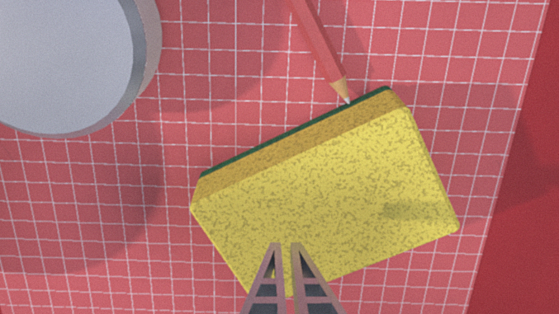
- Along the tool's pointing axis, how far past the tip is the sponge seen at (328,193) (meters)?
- approx. 0.028 m
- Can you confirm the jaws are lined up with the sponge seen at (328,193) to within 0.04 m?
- yes
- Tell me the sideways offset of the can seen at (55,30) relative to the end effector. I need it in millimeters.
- left 88 mm
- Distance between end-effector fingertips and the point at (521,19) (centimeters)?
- approx. 14.7 cm
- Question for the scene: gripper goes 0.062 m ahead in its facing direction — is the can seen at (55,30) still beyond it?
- no
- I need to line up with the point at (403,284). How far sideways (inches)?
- right 2.9 in
